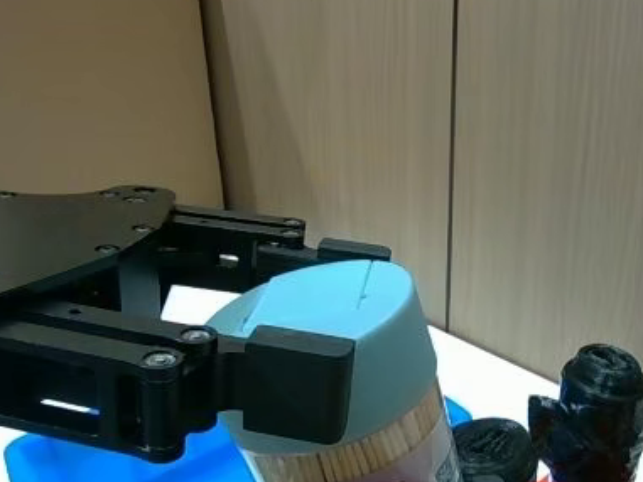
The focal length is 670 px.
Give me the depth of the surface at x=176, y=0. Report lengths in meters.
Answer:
0.821 m, roughly.
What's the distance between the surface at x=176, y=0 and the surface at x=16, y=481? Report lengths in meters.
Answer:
Close to 0.613 m.
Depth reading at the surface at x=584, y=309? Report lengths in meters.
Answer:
It's roughly 0.520 m from the lens.
